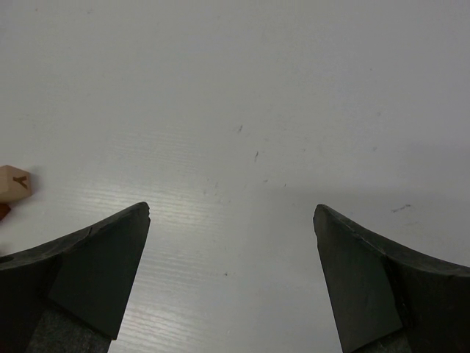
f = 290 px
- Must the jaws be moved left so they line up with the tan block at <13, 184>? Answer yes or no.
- yes
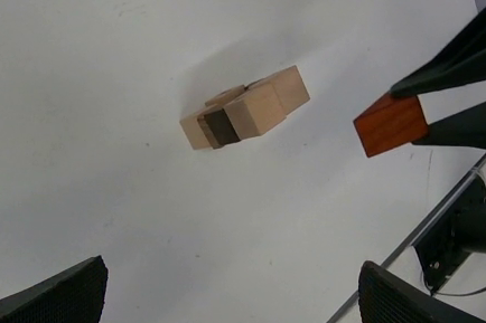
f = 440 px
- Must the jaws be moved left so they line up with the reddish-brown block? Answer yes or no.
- no
